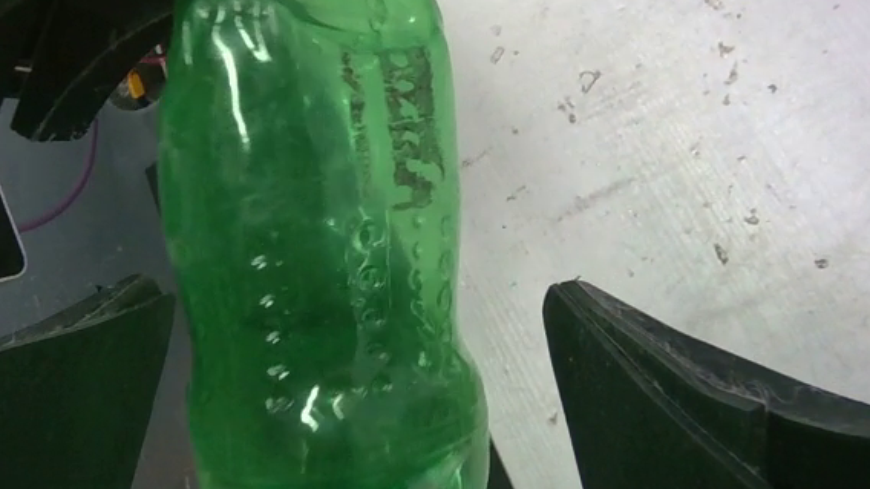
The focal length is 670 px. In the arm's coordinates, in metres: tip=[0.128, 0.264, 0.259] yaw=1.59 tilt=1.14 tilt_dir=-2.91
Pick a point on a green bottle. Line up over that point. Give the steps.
Green bottle: pixel (308, 101)
Going straight down, the gripper lands at: (355, 290)
Error right in the image ≈ 0.014 m, after correcting for the viewing angle (in raw pixels, the point is left of the landing spot)
Error up in the image ≈ 0.026 m
Image right, in the arm's axes = (cos(yaw), sin(yaw)) = (cos(1.59), sin(1.59)) = (-0.019, 1.000)
Image up, in the arm's axes = (-sin(yaw), cos(yaw)) = (-1.000, -0.019)
Move = error right × image right + error up × image up = 0.014 × (-0.019, 1.000) + 0.026 × (-1.000, -0.019) = (-0.026, 0.014) m
Target = tip + move = (0.128, 0.264) + (-0.026, 0.014) = (0.102, 0.278) m
Distance to move = √((-0.026)² + 0.014²) = 0.030 m
Lined up already (within 0.02 m)? 0.030 ≥ 0.02, so no
